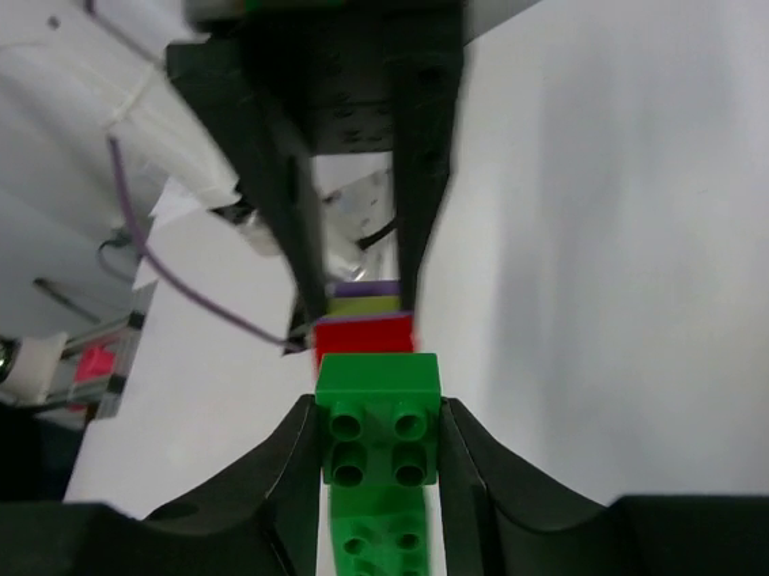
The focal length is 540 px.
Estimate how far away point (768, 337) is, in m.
0.303
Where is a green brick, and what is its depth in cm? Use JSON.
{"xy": [377, 400], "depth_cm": 13.5}
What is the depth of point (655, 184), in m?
0.383
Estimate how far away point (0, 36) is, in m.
0.316
